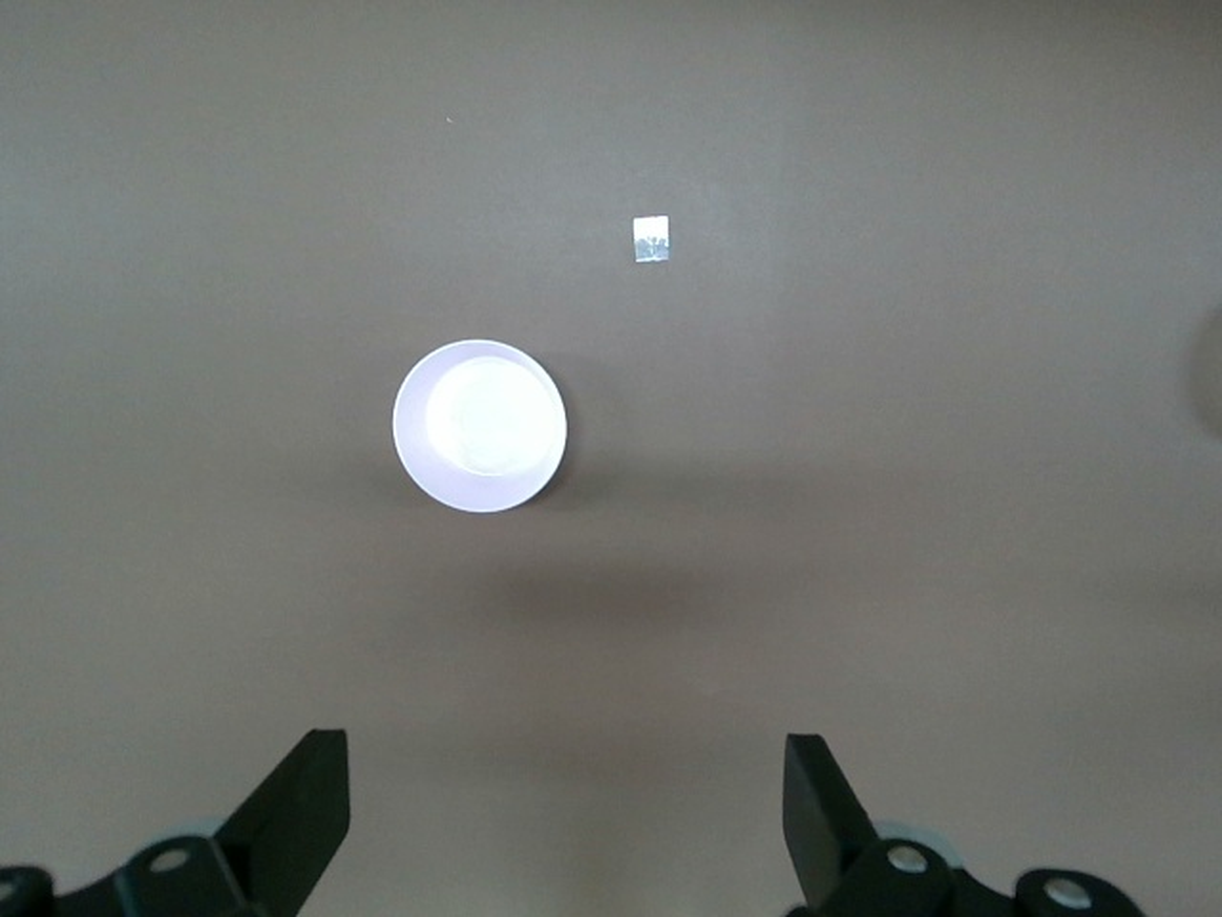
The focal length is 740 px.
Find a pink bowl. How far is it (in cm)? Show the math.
Pixel: (480, 425)
Edges: (392, 426), (568, 426)
Size in pixels = 568 − 392 = 176 px
True size ≈ 12.7 cm
Distance = focal length × true size ÷ size in pixels = 740 × 12.7 ÷ 176 = 53.4 cm
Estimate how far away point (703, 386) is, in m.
0.548
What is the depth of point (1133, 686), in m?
0.591
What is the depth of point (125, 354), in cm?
54.2
